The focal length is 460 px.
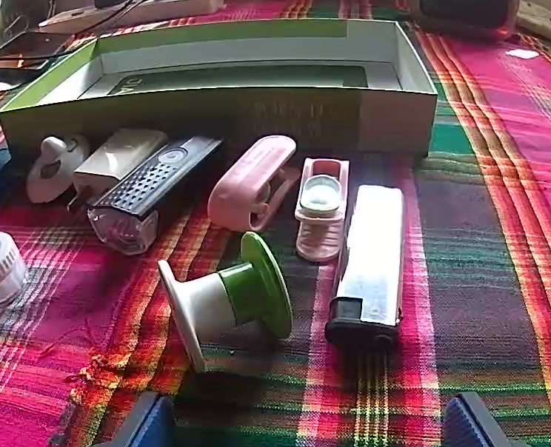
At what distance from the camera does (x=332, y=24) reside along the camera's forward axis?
0.32m

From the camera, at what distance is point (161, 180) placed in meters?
0.17

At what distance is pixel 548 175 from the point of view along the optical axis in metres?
0.21

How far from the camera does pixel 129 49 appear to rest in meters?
0.34

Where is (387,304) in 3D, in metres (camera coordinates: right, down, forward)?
(0.034, 0.024, 0.134)

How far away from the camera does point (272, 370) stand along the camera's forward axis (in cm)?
13.0

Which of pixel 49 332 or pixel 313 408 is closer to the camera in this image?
pixel 313 408

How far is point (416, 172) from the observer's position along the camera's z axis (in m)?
0.21

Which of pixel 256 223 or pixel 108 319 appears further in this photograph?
pixel 256 223

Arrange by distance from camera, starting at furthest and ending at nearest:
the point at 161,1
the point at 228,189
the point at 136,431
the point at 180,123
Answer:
1. the point at 161,1
2. the point at 180,123
3. the point at 228,189
4. the point at 136,431

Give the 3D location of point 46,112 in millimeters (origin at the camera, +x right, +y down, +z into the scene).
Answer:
(-125, -64, 222)

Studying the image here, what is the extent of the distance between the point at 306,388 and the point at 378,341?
0.03 metres

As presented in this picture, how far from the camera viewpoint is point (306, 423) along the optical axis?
11.5cm

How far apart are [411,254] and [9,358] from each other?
0.15m

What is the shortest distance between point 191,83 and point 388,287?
0.759 ft

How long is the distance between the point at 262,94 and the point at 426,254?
106mm

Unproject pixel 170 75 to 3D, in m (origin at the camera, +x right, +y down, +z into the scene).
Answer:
(-0.080, -0.115, 0.331)

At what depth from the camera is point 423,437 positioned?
10.9 centimetres

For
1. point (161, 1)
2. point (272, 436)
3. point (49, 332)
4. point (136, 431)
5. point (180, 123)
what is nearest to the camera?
point (136, 431)

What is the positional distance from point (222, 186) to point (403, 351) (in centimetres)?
8.9

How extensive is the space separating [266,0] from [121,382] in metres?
0.58

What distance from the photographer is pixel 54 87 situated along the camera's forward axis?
0.28 meters

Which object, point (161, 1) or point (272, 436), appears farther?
point (161, 1)
